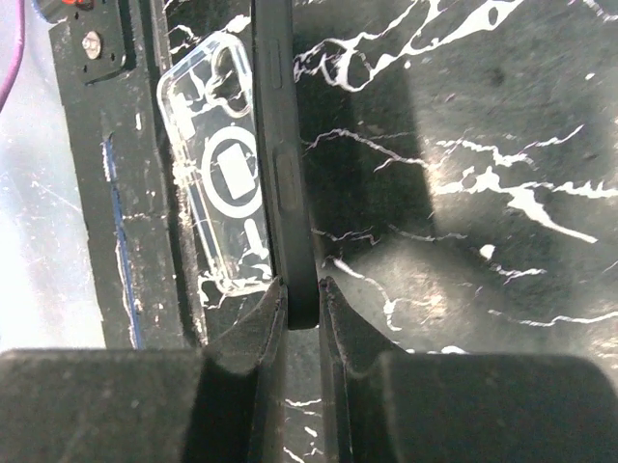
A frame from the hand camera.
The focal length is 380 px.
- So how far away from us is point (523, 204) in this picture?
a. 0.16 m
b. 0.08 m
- a
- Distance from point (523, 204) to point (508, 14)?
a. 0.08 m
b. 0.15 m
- a
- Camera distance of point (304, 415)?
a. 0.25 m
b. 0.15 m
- a
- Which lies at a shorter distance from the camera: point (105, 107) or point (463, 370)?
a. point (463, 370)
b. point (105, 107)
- a
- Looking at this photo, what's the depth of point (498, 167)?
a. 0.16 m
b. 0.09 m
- a
